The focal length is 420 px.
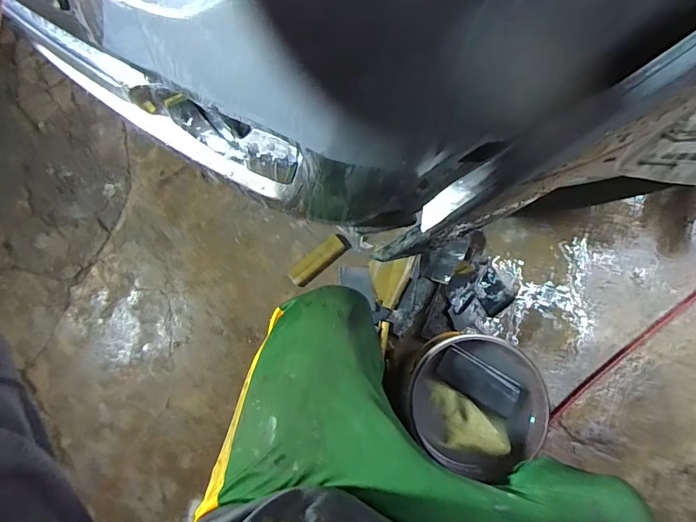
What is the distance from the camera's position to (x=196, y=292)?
0.97m

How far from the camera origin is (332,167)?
32.3cm

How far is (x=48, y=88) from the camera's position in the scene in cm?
109.1

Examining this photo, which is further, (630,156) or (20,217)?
(20,217)

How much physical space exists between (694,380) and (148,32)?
4.011 ft

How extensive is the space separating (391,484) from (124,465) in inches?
25.23

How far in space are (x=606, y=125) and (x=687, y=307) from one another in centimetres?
100.1

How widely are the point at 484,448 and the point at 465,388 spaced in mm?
106

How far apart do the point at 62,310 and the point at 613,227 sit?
133.0cm

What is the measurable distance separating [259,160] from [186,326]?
28.19 inches

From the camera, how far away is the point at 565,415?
95.8 cm

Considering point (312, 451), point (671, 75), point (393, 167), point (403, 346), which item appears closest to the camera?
point (671, 75)

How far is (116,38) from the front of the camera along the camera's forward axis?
0.975 ft

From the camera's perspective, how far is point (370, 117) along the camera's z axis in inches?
10.32

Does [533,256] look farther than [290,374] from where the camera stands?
Yes

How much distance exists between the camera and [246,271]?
0.99m

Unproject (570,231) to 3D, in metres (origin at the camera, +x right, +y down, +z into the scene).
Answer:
(0.523, -0.069, 1.040)

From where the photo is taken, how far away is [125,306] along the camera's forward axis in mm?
972

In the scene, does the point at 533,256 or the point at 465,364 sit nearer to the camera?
the point at 465,364

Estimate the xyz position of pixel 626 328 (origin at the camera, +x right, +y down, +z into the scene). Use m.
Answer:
(0.626, 0.152, 1.006)

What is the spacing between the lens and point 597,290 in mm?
1026

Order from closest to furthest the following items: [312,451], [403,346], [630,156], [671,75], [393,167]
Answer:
1. [671,75]
2. [393,167]
3. [312,451]
4. [630,156]
5. [403,346]

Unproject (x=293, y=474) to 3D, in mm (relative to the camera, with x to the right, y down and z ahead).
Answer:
(-73, 280, 553)
